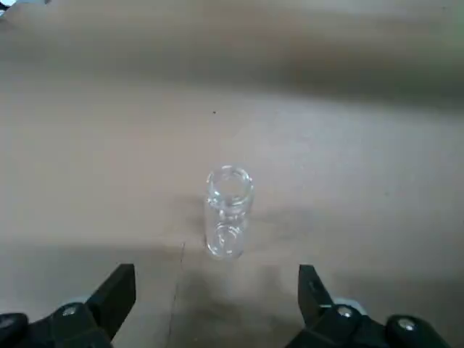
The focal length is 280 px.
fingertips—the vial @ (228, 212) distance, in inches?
1.5 inches

